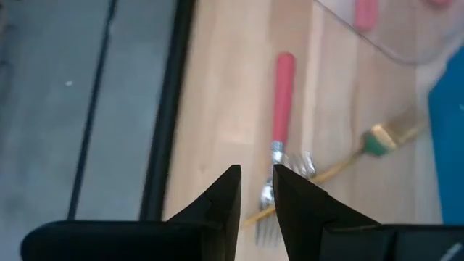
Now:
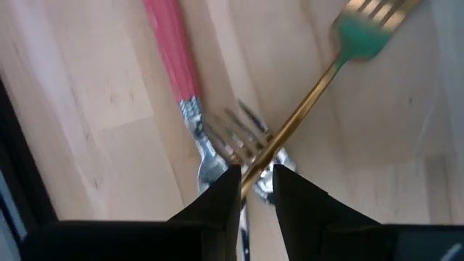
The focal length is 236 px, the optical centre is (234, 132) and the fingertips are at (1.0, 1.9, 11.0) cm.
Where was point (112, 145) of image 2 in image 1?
[222, 151]
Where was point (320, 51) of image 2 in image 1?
[353, 144]
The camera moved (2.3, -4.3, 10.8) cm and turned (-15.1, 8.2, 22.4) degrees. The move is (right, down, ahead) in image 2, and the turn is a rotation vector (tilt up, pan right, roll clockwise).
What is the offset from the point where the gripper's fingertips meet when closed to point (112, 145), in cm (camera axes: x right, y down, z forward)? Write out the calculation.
Same point in image 1: (222, 151)
Lens distortion: small
Without the rotation = (222, 151) rotated by (15.1, -8.2, -22.4) degrees = (184, 100)
Shift in x = 184 - 112 = 72 px
Pixels from centre = 184 - 234 = -50 px
Depth = (focal length * move right - pixels from centre * move ahead) / shift = (236 * 2.3 - (-50) * 10.8) / 72 = (542.8 - (-540)) / 72 = 1082.8 / 72 = 15.0 cm
Right of the camera = (x - centre x) * depth / focal length = (112 - 234) * 15.0 / 236 = -7.8 cm
Down from the camera = (y - centre y) * depth / focal length = (145 - 132) * 15.0 / 236 = 0.8 cm
From the fingertips = (right, down, depth) - fingertips = (-7.8, 0.8, 15.0) - (1.0, 1.9, 11.0) = (-8.8, -1.1, 4.0) cm
Between the fingers? no
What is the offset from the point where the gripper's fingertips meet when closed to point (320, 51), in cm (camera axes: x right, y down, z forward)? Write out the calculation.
Same point in image 1: (353, 144)
Lens distortion: small
Without the rotation = (353, 144) rotated by (15.1, -8.2, -22.4) degrees = (302, 44)
Shift in x = 302 - 320 = -18 px
Pixels from centre = 302 - 234 = 68 px
Depth = (focal length * move right - pixels from centre * move ahead) / shift = (236 * 2.3 - 68 * 10.8) / (-18) = (542.8 - 734.4) / (-18) = -191.6 / (-18) = 10.6 cm
Right of the camera = (x - centre x) * depth / focal length = (320 - 234) * 10.6 / 236 = 3.9 cm
Down from the camera = (y - centre y) * depth / focal length = (51 - 132) * 10.6 / 236 = -3.6 cm
From the fingertips = (right, down, depth) - fingertips = (3.9, -3.6, 10.6) - (1.0, 1.9, 11.0) = (2.9, -5.5, -0.4) cm
Between the fingers? no
